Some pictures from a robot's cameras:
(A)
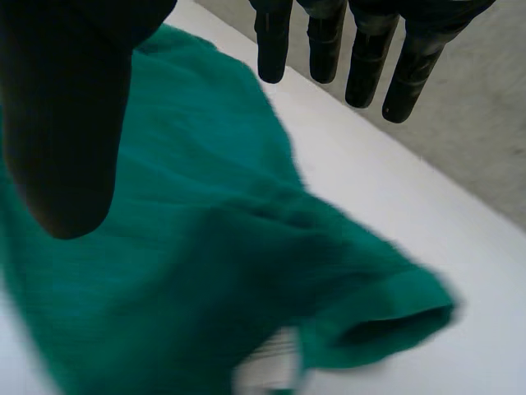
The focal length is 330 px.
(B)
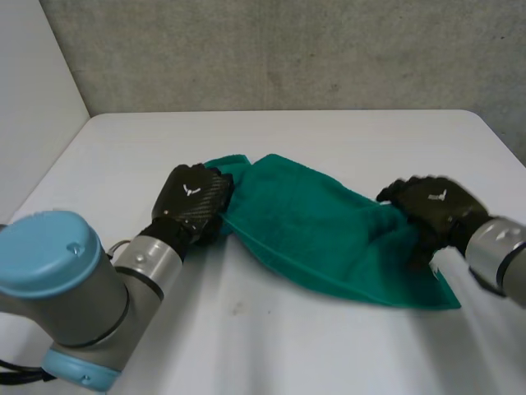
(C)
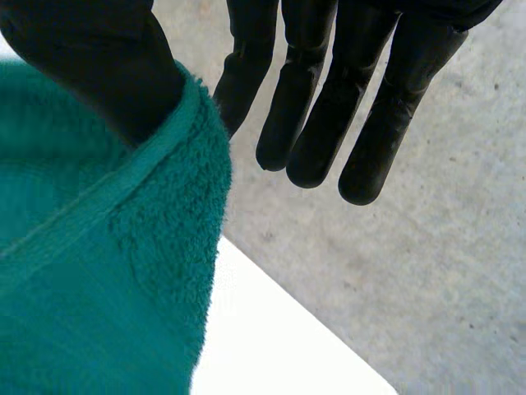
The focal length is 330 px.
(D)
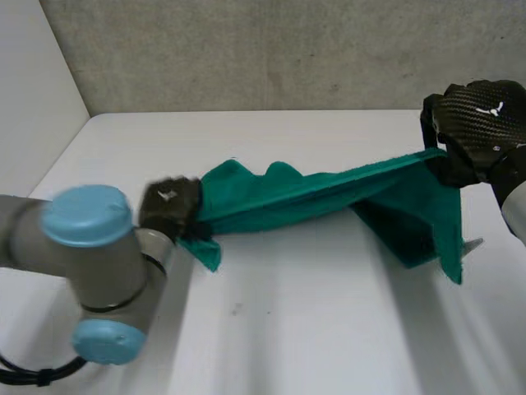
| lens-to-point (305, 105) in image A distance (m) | 0.633 |
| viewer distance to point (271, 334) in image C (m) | 0.591 |
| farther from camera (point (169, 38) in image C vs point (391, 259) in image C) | point (169, 38) in image C |
